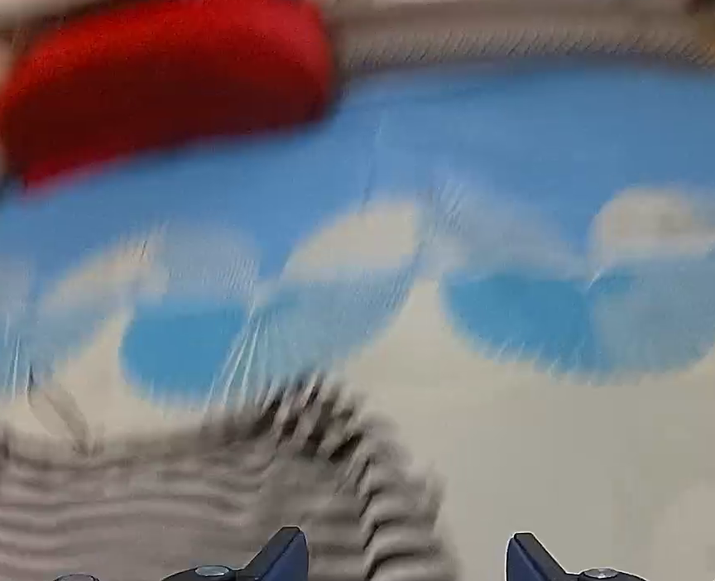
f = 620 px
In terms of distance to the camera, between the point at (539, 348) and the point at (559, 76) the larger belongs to the point at (559, 76).
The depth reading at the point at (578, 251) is 54.5 cm.
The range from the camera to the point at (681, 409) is 36.4 cm.
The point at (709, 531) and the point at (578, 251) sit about 31.2 cm from each other.
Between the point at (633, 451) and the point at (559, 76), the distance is 86.0 cm.
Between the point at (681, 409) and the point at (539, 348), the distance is 11.5 cm.
